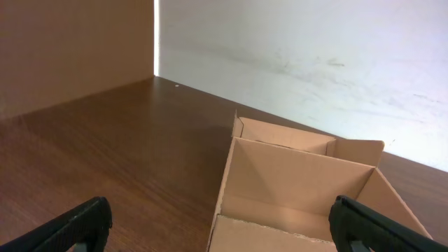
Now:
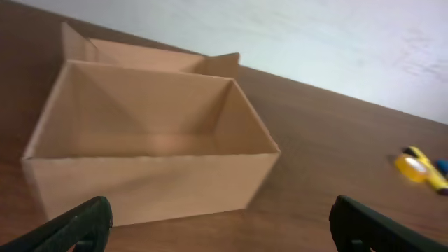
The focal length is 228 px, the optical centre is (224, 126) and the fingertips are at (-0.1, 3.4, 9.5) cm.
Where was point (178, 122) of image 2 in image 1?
[308, 199]
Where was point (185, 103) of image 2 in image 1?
[321, 183]
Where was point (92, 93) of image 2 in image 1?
[243, 163]
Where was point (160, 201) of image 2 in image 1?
out of view
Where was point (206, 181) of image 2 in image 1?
out of view
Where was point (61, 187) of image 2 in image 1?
[228, 242]
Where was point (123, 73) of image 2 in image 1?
[272, 151]
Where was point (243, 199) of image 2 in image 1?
out of view
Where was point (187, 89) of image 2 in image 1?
[325, 171]
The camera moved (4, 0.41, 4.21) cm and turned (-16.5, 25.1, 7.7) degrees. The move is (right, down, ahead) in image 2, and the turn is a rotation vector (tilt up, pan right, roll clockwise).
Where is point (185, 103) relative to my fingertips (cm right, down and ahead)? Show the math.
Same point in image 1: (321, 183)
Lens distortion: small
Corrected for the turn = (321, 183) rotated by (16.5, -25.1, -7.7) degrees = (216, 108)
Shift in x = 216 − 185 = 31 px
Pixels from centre = 216 − 224 = -8 px
Depth = (focal length × move right − pixels from centre × move ahead) / shift = (228 × 4 − (-8) × 4.21) / 31 = (912 − (-33.68)) / 31 = 945.68 / 31 = 30.5 cm
Right of the camera = (x − centre x) × depth / focal length = (185 − 224) × 30.5 / 228 = -5.2 cm
Down from the camera = (y − centre y) × depth / focal length = (103 − 126) × 30.5 / 228 = -3.1 cm
From the fingertips = (right, down, depth) − fingertips = (-5.2, -3.1, 30.5) − (-0.1, 3.4, 9.5) = (-5.1, -6.5, 21.0) cm
Between the fingers? no
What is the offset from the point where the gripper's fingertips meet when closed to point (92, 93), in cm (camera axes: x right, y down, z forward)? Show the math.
Same point in image 1: (243, 163)
Lens distortion: small
Corrected for the turn = (243, 163) rotated by (16.5, -25.1, -7.7) degrees = (140, 100)
Shift in x = 140 − 92 = 48 px
Pixels from centre = 140 − 224 = -84 px
Depth = (focal length × move right − pixels from centre × move ahead) / shift = (228 × 4 − (-84) × 4.21) / 48 = (912 − (-353.64)) / 48 = 1265.64 / 48 = 26.4 cm
Right of the camera ≈ -15.5 cm
Down from the camera ≈ -3.9 cm
From the fingertips = (right, down, depth) − fingertips = (-15.5, -3.9, 26.4) − (-0.1, 3.4, 9.5) = (-15.4, -7.3, 16.9) cm
Between the fingers? no
